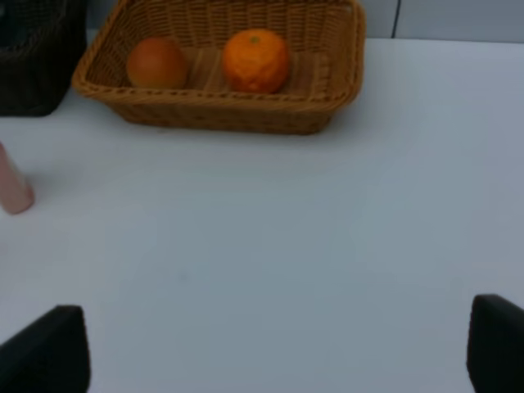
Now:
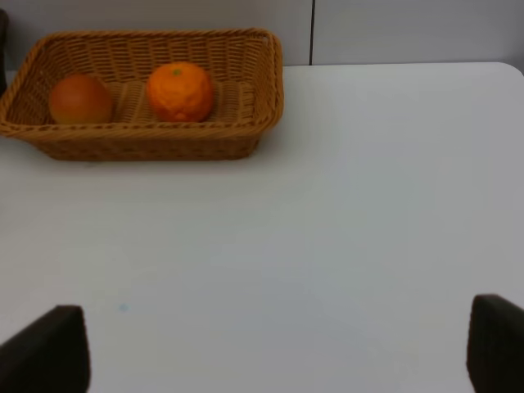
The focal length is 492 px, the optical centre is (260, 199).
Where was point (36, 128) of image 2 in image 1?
[114, 90]
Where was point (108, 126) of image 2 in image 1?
[183, 93]
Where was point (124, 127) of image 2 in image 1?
[199, 95]
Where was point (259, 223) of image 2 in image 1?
[326, 203]
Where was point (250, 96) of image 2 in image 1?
[327, 69]
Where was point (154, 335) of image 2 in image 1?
[212, 306]
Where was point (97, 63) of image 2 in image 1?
[175, 26]
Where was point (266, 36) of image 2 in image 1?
[350, 5]
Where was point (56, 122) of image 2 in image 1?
[132, 85]
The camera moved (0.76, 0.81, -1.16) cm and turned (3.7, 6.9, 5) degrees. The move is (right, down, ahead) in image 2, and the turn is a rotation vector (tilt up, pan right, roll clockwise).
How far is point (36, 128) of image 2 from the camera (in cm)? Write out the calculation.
Match in image 1: (114, 90)
Lens distortion: small
Without the rotation = (114, 90) rotated by (-3.7, -6.9, -5) degrees = (41, 135)
Disparity in y = 135 - 128 = 7 px, too small to triangulate
Depth by eye ≈ 48.6 cm
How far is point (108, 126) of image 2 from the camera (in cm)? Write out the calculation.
Match in image 1: (183, 93)
Lens distortion: small
Without the rotation = (183, 93) rotated by (-3.7, -6.9, -5) degrees = (114, 133)
Disparity in y = 133 - 126 = 7 px, too small to triangulate
Depth by eye ≈ 49.5 cm
